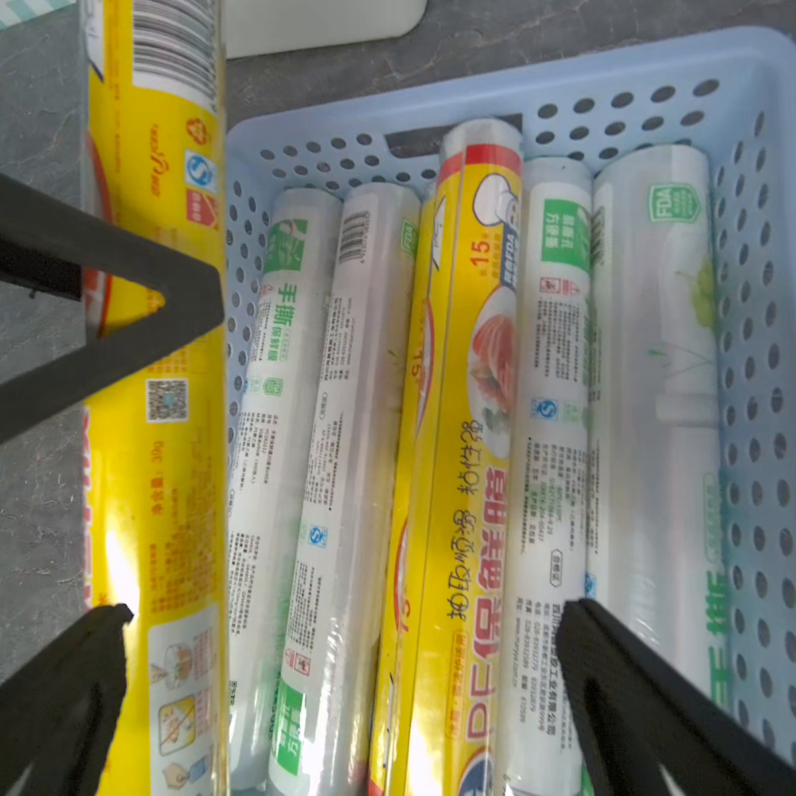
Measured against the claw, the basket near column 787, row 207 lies right.
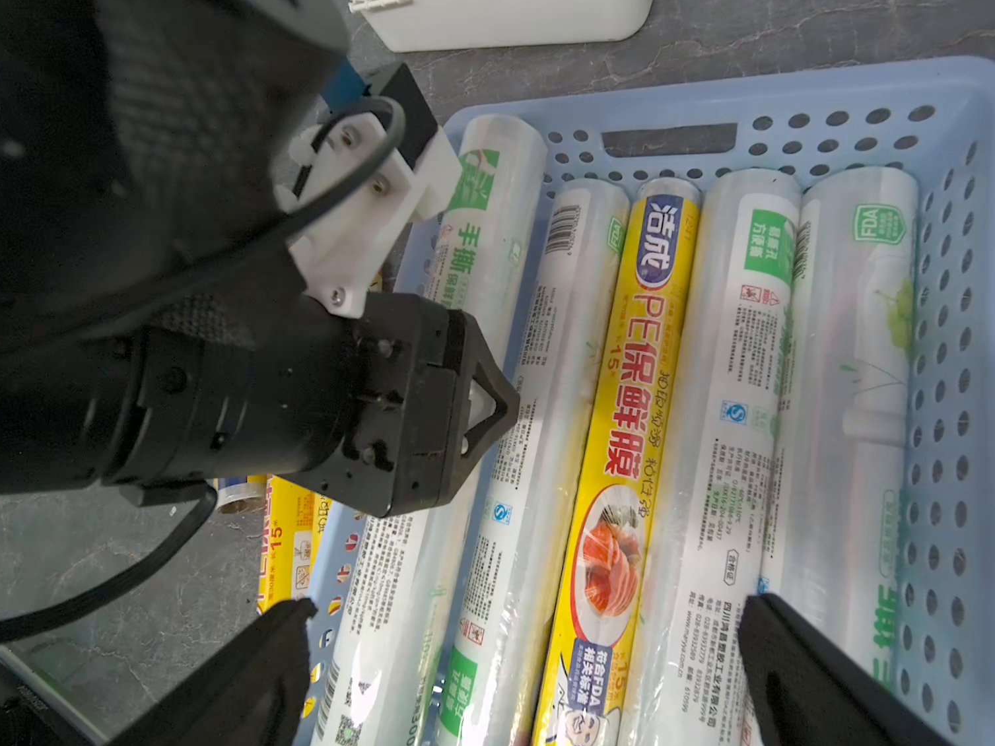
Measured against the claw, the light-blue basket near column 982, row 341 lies right.
